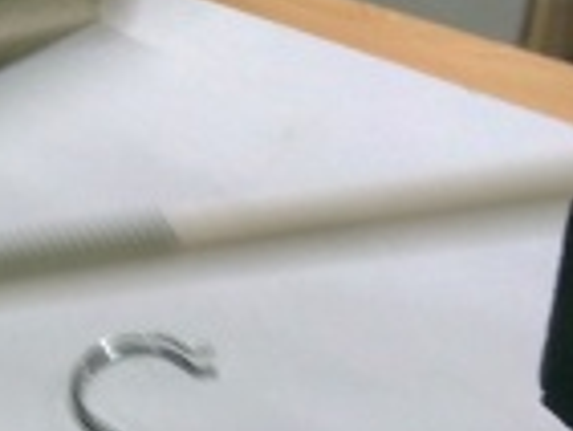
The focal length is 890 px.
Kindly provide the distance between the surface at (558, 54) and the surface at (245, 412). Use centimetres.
152.1
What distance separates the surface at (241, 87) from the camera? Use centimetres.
49.3
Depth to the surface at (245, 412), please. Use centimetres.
31.5
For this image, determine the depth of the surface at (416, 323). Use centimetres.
35.3
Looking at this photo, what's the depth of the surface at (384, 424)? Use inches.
12.4
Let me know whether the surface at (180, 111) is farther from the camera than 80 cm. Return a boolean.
false
